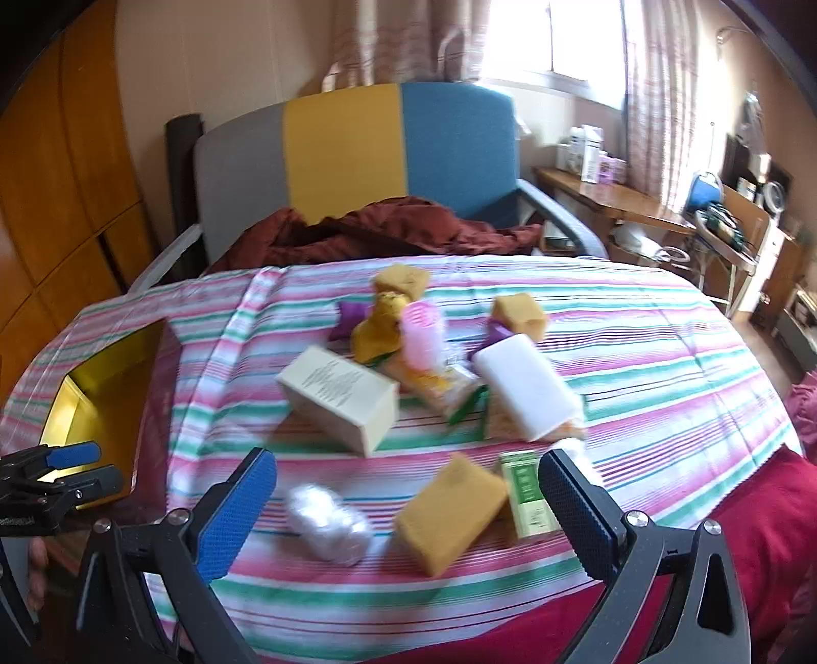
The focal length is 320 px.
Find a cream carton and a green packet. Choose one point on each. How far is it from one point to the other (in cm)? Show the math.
Cream carton: pixel (340, 404), depth ≈ 24.5 cm
Green packet: pixel (529, 493), depth ≈ 20.4 cm
Gap across the image ≈ 15.6 cm
Depth gap = 24.5 − 20.4 = 4.1 cm
Distance = √(gap across the image² + depth gap²) = √(15.6² + 4.1²) = 16.1 cm
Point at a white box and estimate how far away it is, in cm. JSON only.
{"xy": [529, 391], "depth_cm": 25.9}
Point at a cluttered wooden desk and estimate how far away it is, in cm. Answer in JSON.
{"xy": [613, 199], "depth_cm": 80.0}
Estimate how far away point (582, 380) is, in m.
0.317
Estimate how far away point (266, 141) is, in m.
0.779
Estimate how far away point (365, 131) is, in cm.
78.9
